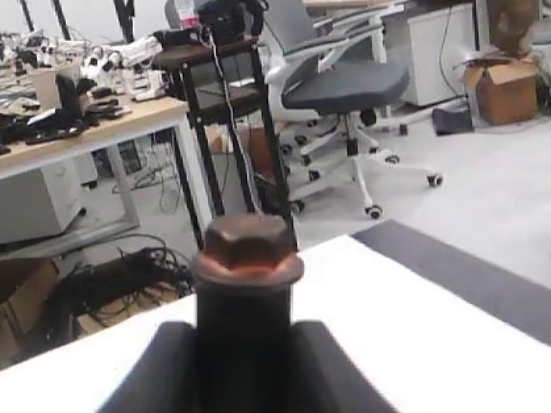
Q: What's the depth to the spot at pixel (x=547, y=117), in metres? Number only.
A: 3.135
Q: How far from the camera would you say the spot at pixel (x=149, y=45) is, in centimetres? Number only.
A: 186.9
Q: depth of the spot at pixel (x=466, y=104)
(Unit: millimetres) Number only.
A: 3404
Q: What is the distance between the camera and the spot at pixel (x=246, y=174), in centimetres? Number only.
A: 239.2
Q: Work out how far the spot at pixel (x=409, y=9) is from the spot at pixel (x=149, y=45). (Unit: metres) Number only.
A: 1.908
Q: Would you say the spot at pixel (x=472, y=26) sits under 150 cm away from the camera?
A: no
